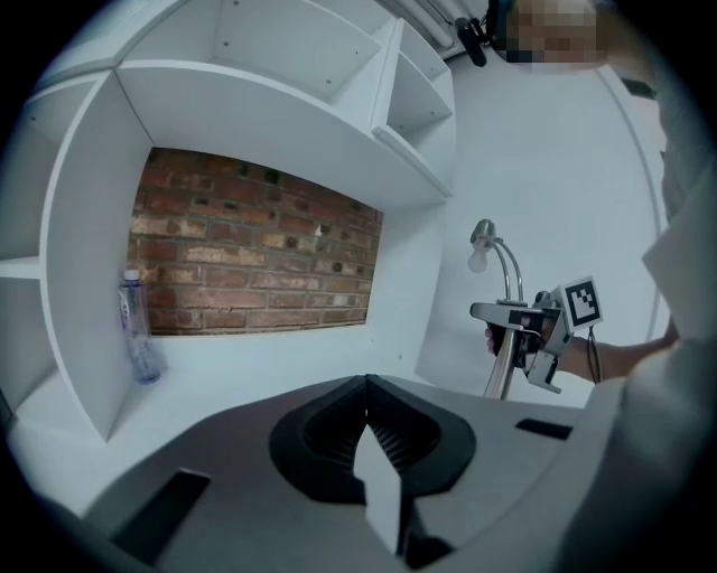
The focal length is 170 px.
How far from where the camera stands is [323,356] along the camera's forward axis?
0.489 m

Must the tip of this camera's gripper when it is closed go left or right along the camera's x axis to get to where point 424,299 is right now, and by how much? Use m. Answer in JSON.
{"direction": "right", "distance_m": 0.174}

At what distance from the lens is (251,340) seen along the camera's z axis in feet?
1.236

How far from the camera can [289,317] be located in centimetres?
51.4

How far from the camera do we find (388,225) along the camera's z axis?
568 mm

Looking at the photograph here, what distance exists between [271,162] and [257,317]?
1.358 feet

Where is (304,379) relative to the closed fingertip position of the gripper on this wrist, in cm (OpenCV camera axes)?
(-15.5, 19.3, 29.8)

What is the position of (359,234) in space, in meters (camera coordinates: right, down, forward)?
(-0.001, -0.200, 0.613)

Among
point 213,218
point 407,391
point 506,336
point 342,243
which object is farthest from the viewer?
point 342,243

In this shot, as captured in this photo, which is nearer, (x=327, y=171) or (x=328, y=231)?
(x=327, y=171)

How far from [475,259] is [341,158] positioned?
380mm

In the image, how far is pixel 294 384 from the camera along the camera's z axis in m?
0.387

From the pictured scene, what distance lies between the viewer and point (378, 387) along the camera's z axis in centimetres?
8.9

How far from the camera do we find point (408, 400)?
0.071 m

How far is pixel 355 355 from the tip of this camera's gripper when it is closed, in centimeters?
47.4

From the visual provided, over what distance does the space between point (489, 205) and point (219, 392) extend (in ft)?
3.525

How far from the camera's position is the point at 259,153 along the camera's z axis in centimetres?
27.4

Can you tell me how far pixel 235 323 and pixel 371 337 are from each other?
0.449 metres

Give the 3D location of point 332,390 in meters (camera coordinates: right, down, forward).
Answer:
(-0.015, 0.057, 0.085)

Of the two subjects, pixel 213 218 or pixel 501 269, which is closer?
pixel 213 218

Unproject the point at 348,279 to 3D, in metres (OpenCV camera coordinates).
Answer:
(-0.038, -0.033, 0.627)

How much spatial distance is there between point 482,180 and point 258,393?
108.4 centimetres

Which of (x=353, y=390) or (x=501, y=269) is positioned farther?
(x=501, y=269)

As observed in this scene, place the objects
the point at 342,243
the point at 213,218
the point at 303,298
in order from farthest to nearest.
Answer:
the point at 342,243 > the point at 303,298 > the point at 213,218

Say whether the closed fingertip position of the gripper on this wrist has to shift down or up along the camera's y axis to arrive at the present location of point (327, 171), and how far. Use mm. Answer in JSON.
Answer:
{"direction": "up", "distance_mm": 329}

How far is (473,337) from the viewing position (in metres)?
0.608

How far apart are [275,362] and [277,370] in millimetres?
25
